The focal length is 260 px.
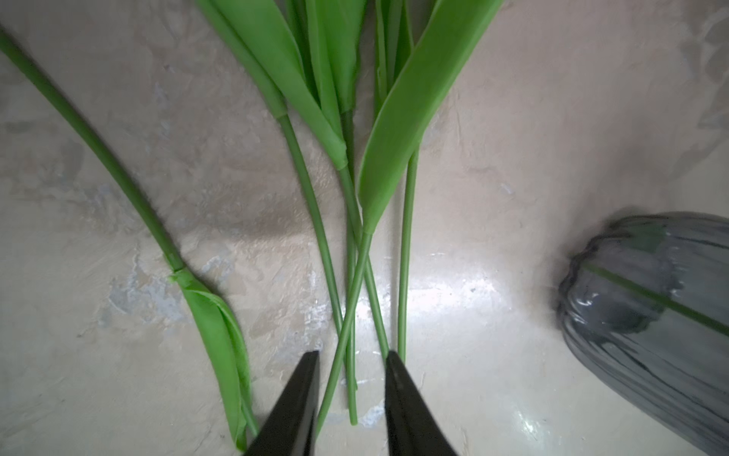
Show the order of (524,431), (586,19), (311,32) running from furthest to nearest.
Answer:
(524,431) → (586,19) → (311,32)

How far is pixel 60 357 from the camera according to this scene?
0.14 meters

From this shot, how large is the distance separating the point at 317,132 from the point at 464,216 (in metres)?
0.09

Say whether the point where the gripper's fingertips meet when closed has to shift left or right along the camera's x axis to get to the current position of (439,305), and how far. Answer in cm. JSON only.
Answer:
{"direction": "right", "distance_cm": 5.6}

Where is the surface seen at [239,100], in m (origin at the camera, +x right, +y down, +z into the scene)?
(-0.053, -0.053, 0.121)

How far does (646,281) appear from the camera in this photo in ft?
0.41

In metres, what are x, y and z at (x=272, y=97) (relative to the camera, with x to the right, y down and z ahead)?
(-0.035, -0.051, 0.114)

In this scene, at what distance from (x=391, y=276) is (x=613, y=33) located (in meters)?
0.17

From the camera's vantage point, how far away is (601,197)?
153 millimetres

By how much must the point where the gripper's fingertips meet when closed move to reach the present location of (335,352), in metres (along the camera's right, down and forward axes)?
(-0.009, 0.026, 0.065)

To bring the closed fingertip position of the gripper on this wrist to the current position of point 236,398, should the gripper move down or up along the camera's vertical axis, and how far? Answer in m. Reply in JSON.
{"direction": "down", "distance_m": 0.043}

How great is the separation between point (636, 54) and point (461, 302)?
15.6 centimetres

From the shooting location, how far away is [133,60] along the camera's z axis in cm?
11.3

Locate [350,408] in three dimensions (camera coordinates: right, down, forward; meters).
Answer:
(0.000, 0.111, 0.161)

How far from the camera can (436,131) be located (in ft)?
0.44

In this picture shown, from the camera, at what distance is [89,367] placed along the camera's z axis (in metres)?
0.14

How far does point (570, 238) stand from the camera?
15.7 centimetres

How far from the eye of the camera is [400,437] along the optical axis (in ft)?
0.21

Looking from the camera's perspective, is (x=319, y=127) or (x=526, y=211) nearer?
(x=319, y=127)

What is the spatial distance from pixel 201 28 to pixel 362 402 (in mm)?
215

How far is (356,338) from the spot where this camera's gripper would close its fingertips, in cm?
6.7

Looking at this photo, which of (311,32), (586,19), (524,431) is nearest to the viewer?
(311,32)

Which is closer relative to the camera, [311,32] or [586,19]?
[311,32]

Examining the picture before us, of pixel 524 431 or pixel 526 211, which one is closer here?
pixel 526 211

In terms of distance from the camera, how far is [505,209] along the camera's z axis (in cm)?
14.8

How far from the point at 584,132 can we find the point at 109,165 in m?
0.25

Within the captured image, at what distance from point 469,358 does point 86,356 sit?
0.756 ft
